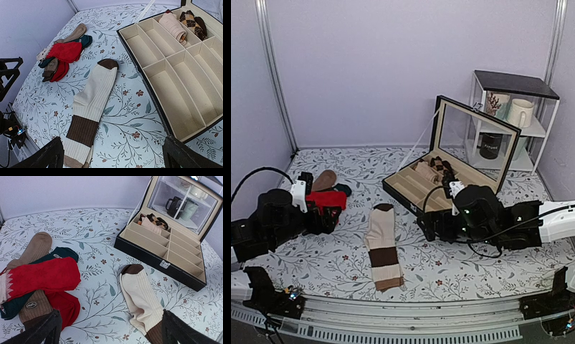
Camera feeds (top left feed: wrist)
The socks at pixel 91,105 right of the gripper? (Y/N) N
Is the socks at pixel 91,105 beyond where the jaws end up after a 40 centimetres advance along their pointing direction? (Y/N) N
